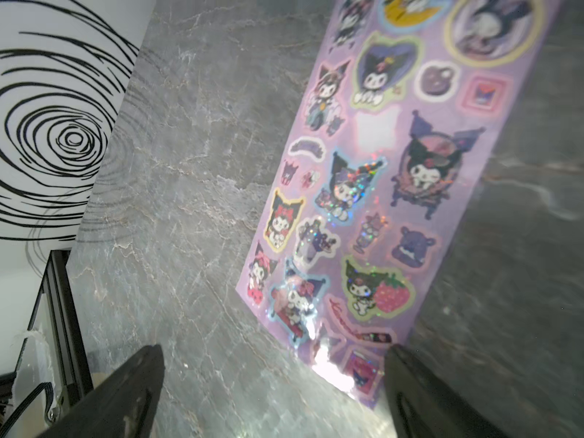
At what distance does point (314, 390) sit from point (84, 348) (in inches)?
11.87

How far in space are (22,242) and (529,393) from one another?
548mm

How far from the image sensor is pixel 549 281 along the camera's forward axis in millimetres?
80

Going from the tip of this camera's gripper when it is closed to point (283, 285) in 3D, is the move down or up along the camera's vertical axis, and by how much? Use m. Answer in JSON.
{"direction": "up", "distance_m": 0.018}

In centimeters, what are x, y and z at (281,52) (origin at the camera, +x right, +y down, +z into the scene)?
(-0.7, -9.3, 14.6)

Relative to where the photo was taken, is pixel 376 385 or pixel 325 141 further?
pixel 325 141

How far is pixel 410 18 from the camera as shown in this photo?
0.107m

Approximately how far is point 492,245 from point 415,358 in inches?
1.72

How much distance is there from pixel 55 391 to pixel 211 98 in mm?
376

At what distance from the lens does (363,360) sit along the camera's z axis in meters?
0.105

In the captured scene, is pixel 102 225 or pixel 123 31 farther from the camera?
pixel 123 31

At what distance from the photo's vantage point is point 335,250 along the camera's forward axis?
11.5 cm

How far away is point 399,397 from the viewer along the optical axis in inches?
3.48

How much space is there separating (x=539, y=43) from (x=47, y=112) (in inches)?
17.70

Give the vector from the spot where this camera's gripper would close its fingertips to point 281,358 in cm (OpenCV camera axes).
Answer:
(0.1, 1.7, 3.2)

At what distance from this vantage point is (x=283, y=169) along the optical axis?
0.444 feet

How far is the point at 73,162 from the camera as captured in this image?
1.094ft

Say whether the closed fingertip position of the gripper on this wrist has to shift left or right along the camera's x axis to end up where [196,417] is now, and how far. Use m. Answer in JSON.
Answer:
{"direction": "left", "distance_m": 0.056}

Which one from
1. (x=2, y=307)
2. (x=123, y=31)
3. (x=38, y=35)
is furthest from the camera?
(x=2, y=307)

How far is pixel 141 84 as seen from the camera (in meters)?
0.252

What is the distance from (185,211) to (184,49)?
0.138m

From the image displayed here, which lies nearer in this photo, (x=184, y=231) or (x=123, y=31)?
(x=184, y=231)

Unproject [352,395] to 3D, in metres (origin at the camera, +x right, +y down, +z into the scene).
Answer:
(0.025, 0.070, 0.106)

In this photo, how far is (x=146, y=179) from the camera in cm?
22.6

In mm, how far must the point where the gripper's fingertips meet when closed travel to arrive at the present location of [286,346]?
33

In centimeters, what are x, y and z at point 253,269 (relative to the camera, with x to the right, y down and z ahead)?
(-2.3, 2.7, 14.1)

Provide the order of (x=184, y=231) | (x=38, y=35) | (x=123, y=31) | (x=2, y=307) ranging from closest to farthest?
1. (x=184, y=231)
2. (x=38, y=35)
3. (x=123, y=31)
4. (x=2, y=307)
